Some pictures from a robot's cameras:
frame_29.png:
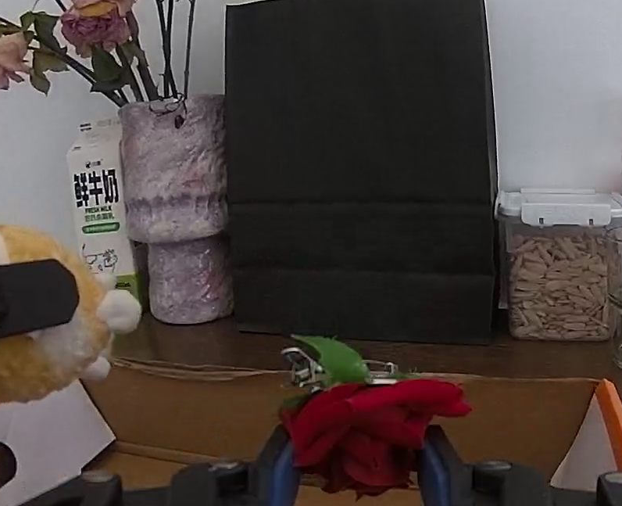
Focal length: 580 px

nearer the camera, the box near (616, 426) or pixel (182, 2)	the box near (616, 426)
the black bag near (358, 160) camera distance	51.0 cm
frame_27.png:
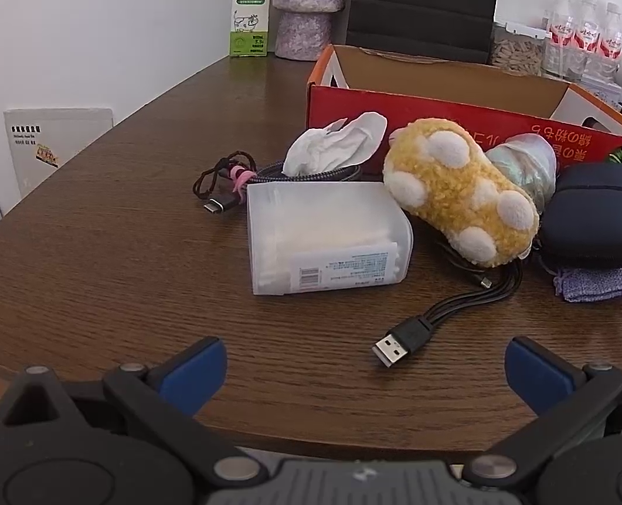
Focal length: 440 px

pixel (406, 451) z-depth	16.1 cm
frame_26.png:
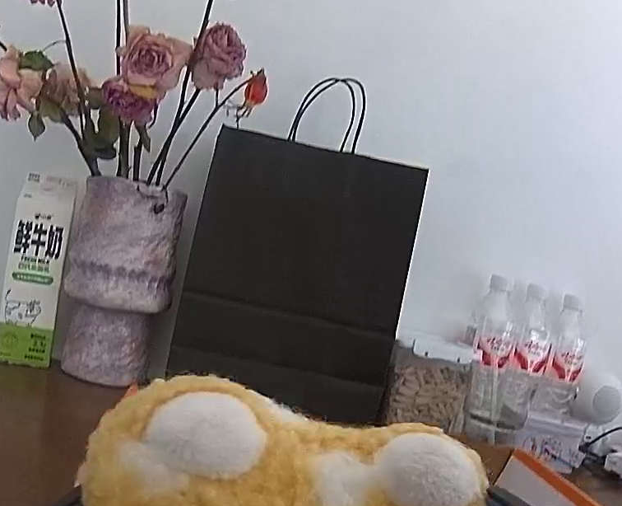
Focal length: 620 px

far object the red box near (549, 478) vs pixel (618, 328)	pixel (618, 328)
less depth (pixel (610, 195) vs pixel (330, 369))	pixel (330, 369)
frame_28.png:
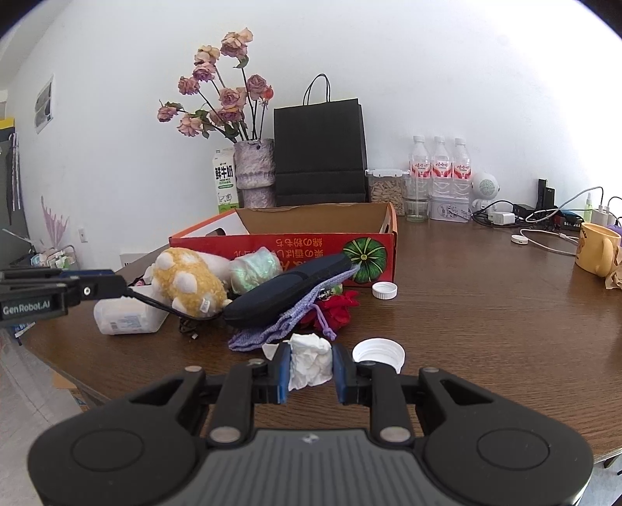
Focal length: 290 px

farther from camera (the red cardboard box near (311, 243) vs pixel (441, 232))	pixel (441, 232)
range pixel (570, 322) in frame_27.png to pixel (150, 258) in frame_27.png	25.3 cm
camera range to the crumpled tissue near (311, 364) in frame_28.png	13.2 cm
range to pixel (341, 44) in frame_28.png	66.3 cm
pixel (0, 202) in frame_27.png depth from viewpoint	119.7 cm
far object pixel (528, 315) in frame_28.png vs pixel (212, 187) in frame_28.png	pixel (212, 187) in frame_28.png
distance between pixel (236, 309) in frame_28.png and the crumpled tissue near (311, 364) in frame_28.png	14.3 cm
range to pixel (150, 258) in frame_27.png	25.6 cm
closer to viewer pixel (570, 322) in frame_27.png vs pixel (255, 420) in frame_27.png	pixel (255, 420) in frame_27.png
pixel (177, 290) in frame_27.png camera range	23.6 cm
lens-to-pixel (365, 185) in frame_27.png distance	25.1 cm
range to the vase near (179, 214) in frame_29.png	58.3 cm
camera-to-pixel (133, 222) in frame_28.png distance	115.8 cm
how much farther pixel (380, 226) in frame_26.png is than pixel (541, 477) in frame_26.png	27.1 cm
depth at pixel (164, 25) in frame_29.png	51.9 cm
